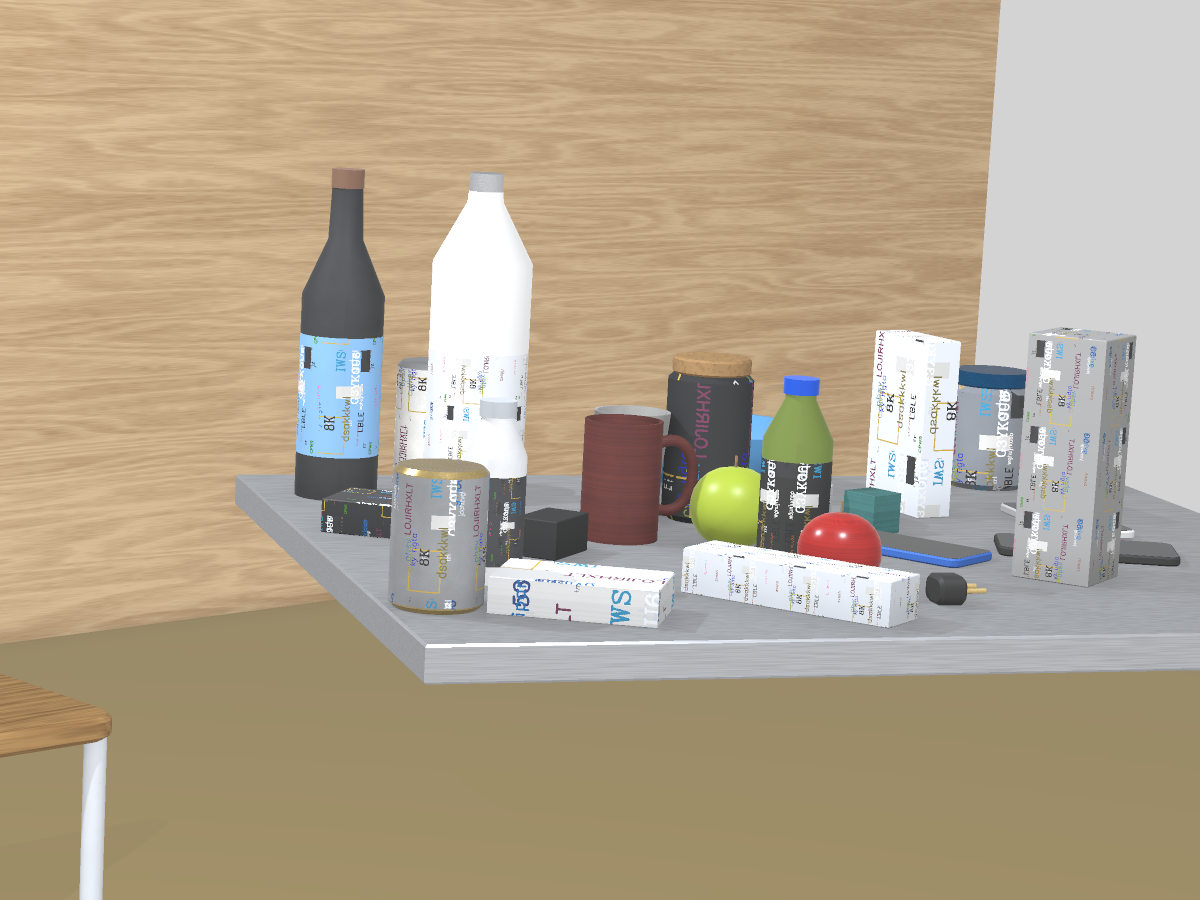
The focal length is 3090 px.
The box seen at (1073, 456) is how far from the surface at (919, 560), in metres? 0.17
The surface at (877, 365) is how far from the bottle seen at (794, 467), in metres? 0.43
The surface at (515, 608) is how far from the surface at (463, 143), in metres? 4.56
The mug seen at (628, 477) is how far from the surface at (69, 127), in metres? 3.66
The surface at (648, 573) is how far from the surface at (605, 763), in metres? 3.11
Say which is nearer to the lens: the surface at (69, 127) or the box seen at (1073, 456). box seen at (1073, 456)
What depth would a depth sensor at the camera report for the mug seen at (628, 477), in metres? 2.67
